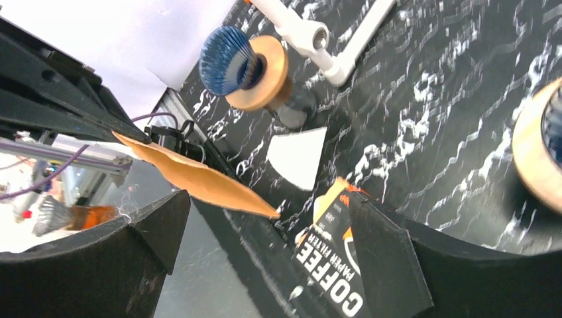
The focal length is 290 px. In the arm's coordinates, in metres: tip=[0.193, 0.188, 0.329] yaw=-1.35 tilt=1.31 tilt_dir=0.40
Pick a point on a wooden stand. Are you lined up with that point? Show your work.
Wooden stand: pixel (539, 170)
Where the gripper would land if it went straight down: (402, 244)
Offset right in the image ~ 0.139 m
Offset up in the image ~ 0.033 m
Image right, in the arm's axes = (cos(yaw), sin(yaw)) = (cos(-1.35), sin(-1.35)) = (0.219, -0.976)
Image up, in the arm's axes = (-sin(yaw), cos(yaw)) = (0.976, 0.219)
Move = offset right * image right + offset up * image up = 0.139 * (0.219, -0.976) + 0.033 * (0.976, 0.219) = (0.063, -0.128) m
Target = tip + move = (0.193, 0.188) + (0.063, -0.128) = (0.256, 0.060) m
Distance to move = sqrt(0.063**2 + (-0.128)**2) = 0.143 m
Lined up (within 0.02 m)? 0.143 >= 0.02, so no
